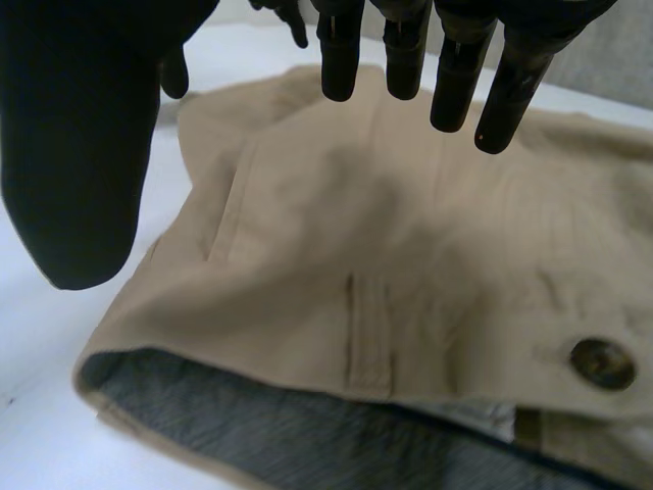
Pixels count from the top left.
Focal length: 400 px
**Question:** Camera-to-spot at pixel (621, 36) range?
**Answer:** around 0.57 m

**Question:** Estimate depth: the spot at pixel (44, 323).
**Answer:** around 0.24 m

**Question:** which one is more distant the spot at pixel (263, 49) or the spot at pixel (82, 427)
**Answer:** the spot at pixel (263, 49)

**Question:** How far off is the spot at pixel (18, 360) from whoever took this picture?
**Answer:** around 0.22 m

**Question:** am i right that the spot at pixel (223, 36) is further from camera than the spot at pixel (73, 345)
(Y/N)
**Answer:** Y

